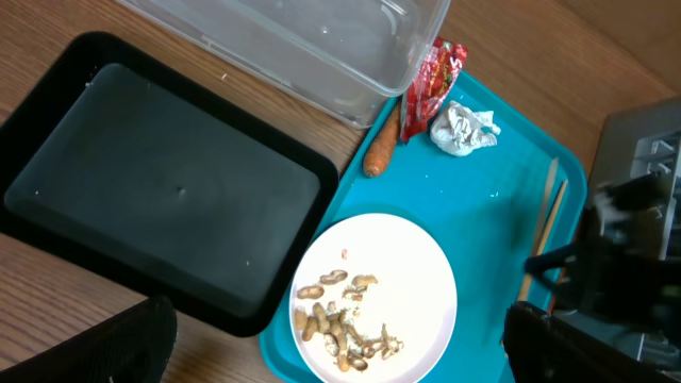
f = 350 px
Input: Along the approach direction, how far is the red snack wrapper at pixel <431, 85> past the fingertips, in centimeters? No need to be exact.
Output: 35 cm or so.
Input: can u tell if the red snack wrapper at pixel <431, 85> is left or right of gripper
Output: Right, I think.
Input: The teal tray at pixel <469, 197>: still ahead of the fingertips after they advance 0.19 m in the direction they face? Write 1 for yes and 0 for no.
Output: 1
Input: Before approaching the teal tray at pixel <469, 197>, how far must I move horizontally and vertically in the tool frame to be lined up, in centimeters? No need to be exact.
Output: The gripper should go 16 cm right and 12 cm down.
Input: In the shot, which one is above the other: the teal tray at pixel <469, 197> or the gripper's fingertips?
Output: The teal tray at pixel <469, 197> appears above the gripper's fingertips in the shot.
